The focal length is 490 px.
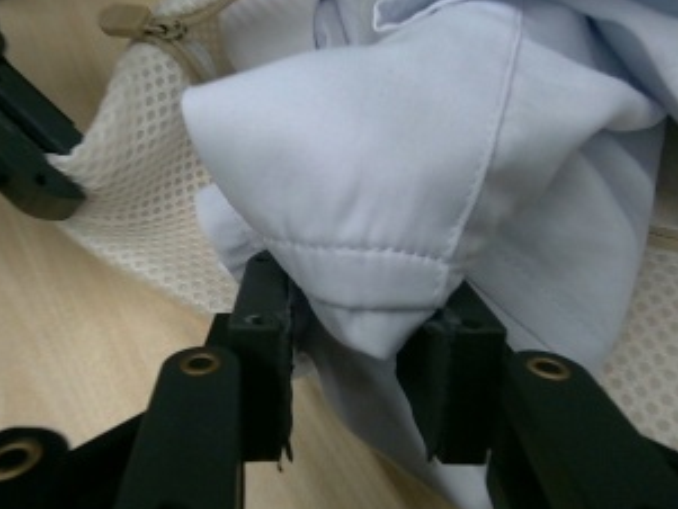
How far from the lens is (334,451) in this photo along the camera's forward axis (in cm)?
12.5

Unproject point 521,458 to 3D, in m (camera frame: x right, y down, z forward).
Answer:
(0.025, 0.028, 0.070)

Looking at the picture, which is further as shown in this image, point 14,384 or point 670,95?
point 14,384

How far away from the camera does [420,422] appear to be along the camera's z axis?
0.275 ft

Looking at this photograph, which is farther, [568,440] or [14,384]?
[14,384]

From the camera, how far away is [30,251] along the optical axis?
160mm

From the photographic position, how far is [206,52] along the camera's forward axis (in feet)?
0.454

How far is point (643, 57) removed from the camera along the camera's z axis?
0.324 ft

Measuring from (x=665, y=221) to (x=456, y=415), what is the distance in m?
0.103

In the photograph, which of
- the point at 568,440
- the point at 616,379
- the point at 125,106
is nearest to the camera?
the point at 568,440

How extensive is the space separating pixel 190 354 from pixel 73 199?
0.084 metres

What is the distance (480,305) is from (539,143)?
28 millimetres

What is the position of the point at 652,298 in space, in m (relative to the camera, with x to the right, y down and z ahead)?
(0.071, 0.010, 0.118)

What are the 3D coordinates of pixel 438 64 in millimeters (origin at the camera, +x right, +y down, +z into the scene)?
(16, -32, 83)

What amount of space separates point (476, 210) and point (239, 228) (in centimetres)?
6.0

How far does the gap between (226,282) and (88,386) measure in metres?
0.051

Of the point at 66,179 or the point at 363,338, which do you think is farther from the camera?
the point at 66,179

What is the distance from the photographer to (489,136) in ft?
0.255

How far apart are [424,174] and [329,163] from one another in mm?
14

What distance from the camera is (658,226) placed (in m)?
0.142

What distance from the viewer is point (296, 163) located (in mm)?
77

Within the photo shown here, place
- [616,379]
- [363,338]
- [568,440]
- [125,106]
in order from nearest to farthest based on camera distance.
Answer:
[568,440] < [363,338] < [616,379] < [125,106]

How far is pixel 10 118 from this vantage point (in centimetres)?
12.1
